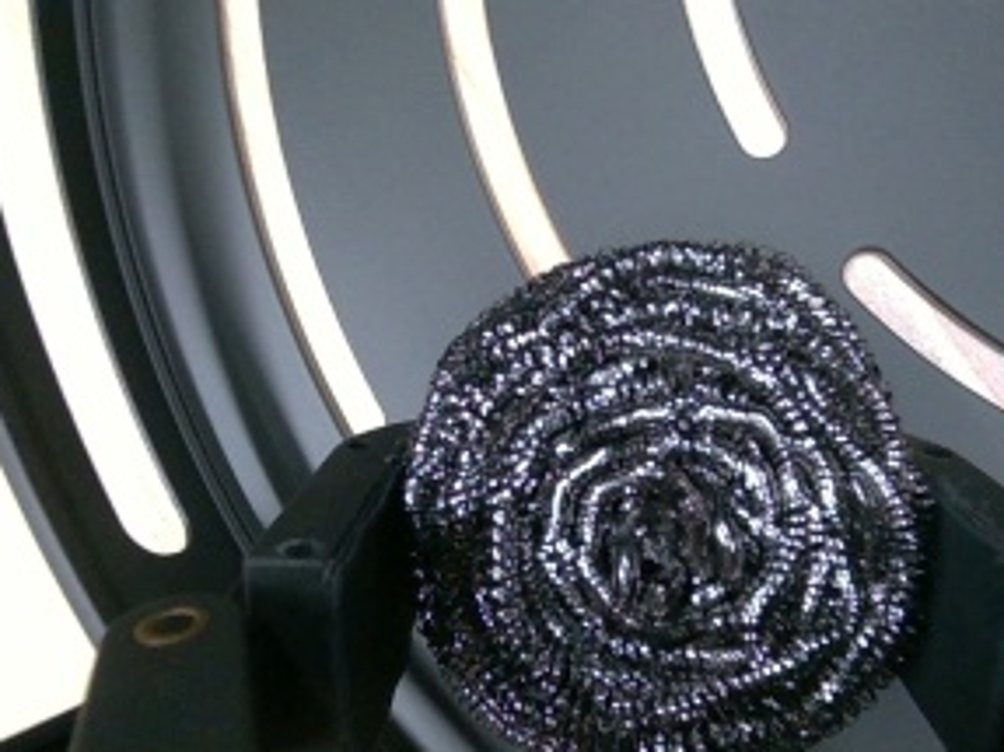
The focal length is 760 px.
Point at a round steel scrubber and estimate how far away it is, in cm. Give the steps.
Position in the image: (662, 491)
Edges: (421, 613), (893, 427)
Span in the image = √((893 − 421)² + (613 − 427)²) = 507 px
Physical span ≈ 4.7 cm
Distance from the camera = focal length × physical span / span in the image = 760 × 4.7 / 507 = 7.0 cm
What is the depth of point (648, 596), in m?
0.066
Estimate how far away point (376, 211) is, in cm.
13.2
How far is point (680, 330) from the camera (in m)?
0.066
